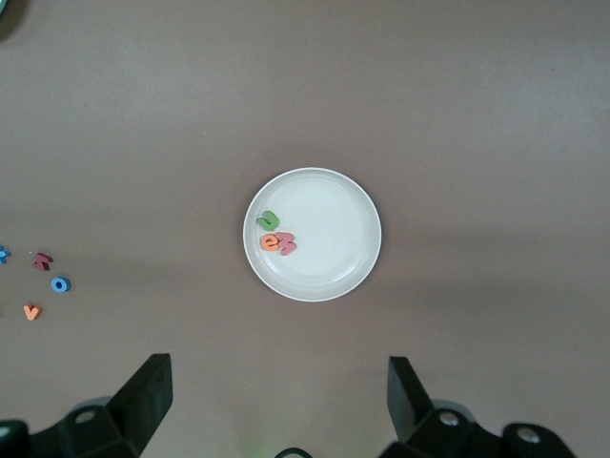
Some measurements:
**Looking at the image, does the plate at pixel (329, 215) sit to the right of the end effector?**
Yes

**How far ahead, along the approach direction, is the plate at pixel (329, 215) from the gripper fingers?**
Looks like 38.4 centimeters.

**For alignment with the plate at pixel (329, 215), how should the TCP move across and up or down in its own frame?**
Go 4.6 centimeters right and 3.8 centimeters up.

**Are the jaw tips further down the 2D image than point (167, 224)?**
Yes.

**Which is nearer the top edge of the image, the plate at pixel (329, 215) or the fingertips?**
The plate at pixel (329, 215) is closer to the top edge than the fingertips.

